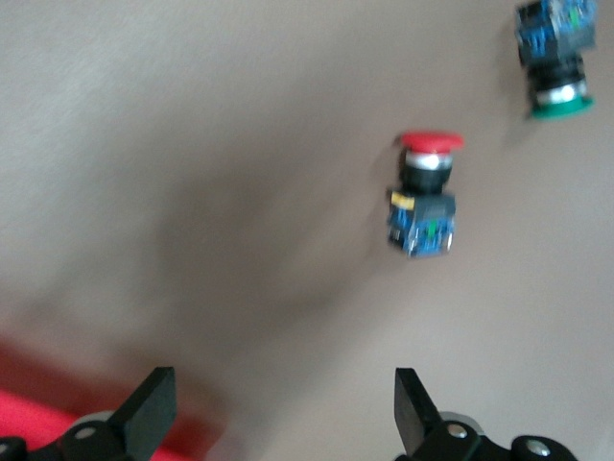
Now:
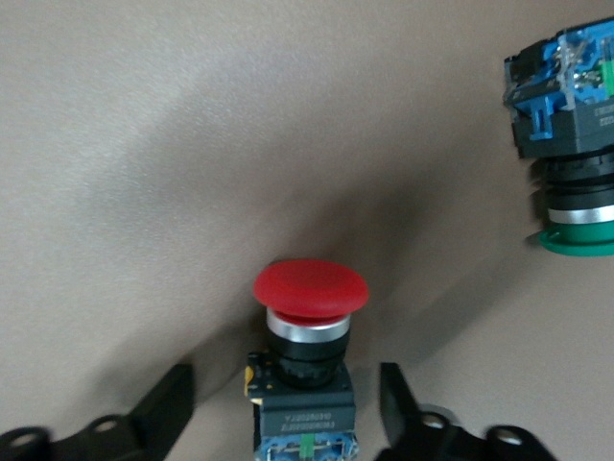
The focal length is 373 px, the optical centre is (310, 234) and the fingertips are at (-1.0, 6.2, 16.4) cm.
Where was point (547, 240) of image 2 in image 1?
[536, 115]
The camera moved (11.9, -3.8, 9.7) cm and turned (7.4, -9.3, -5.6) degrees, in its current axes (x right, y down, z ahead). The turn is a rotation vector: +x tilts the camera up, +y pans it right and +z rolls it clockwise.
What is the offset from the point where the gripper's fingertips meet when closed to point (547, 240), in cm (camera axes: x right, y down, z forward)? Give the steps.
Match in image 1: (536, 115)
Lens distortion: small
With the camera's turn undone = (536, 115) rotated by (-7.4, 9.3, 5.6) degrees = (629, 182)
Shift in x = 629 − 547 = 82 px
Pixels from centre = 629 − 310 = 319 px
Depth = (focal length × move right − pixels from centre × move ahead) / shift = (373 × 11.9 − 319 × 9.7) / 82 = (4438.7 − 3094.3) / 82 = 1344.4 / 82 = 16.4 cm
Right of the camera = (x − centre x) × depth / focal length = (547 − 310) × 16.4 / 373 = 10.4 cm
Down from the camera = (y − centre y) × depth / focal length = (240 − 234) × 16.4 / 373 = 0.3 cm
From the fingertips = (right, down, depth) − fingertips = (10.4, 0.3, 16.4) − (-1.0, 6.2, 16.4) = (11.4, -5.9, 0.0) cm
If I closed now, would that point be between the fingertips? no
